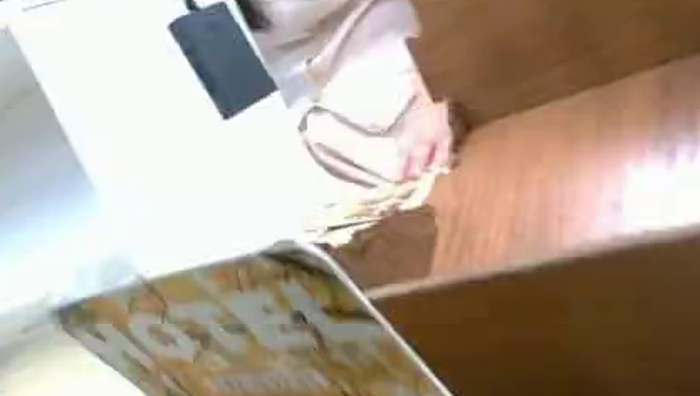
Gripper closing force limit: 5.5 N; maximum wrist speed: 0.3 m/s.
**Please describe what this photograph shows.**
The blurry, tilted photograph shows a person's hand and light-coloured sleeve near brown wood-grain surfaces, with a bright white area, a dark rectangular object and a panel bearing large pale lettering.

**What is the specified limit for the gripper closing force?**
The gripper closing force limit is 5.5 N.

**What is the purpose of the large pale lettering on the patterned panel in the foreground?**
Conveying written information to readers.

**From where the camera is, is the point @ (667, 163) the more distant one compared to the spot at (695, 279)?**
Yes.

